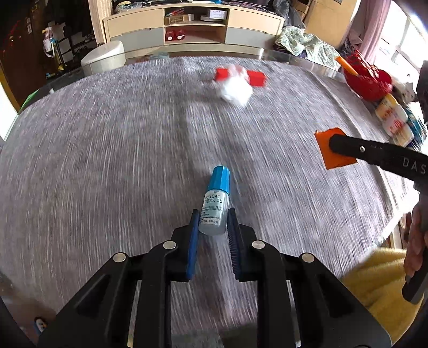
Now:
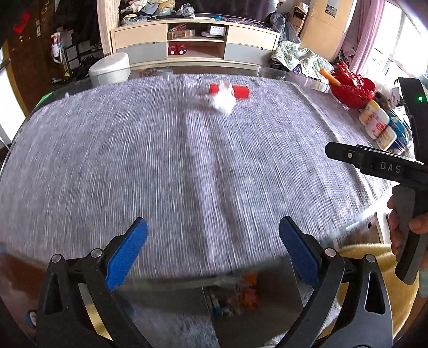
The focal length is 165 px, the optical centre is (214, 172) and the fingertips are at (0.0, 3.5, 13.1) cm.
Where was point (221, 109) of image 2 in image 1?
[233, 101]
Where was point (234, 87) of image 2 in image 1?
[248, 71]
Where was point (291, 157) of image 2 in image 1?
[321, 167]
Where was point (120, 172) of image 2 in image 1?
[101, 197]
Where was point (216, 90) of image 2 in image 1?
[225, 76]
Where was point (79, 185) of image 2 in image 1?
[55, 212]
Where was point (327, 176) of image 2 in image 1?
[357, 188]
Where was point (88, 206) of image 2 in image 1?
[67, 243]
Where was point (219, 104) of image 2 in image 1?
[231, 93]
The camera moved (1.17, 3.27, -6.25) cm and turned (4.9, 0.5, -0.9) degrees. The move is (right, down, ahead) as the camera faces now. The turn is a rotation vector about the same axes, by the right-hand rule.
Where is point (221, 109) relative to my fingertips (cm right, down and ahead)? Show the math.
Match in image 1: (233, 101)
Lens distortion: too large to triangulate
Depth ≈ 26.3 cm
Right of the camera ≈ 1.1 cm
Down from the camera ≈ -10.5 cm
Offset = (right, down, depth) - fingertips = (1.1, -10.5, 26.3) - (0.0, 3.5, 13.1) = (1.1, -14.0, 13.2) cm
Is that point where the fingertips would close? no
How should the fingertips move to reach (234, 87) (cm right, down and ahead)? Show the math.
Match in image 1: (248, 71)
Lens distortion: too large to triangulate
Depth ≈ 29.5 cm
Right of the camera ≈ 4.0 cm
Down from the camera ≈ -16.9 cm
Offset = (right, down, depth) - fingertips = (4.0, -16.9, 29.5) - (0.0, 3.5, 13.1) = (4.0, -20.4, 16.4) cm
Is that point where the fingertips would close? no
